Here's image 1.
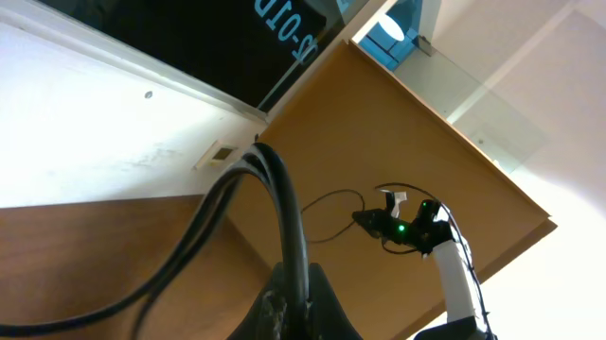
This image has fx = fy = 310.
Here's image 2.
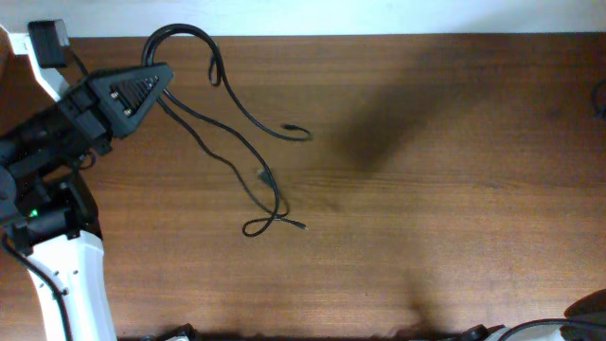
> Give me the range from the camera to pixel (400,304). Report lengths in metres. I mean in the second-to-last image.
0.998
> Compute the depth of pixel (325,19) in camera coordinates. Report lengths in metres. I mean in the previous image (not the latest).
0.991
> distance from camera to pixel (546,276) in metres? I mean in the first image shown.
2.035
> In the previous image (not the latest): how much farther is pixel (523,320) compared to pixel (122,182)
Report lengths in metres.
1.293
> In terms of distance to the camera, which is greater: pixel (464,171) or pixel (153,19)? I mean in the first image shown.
pixel (464,171)
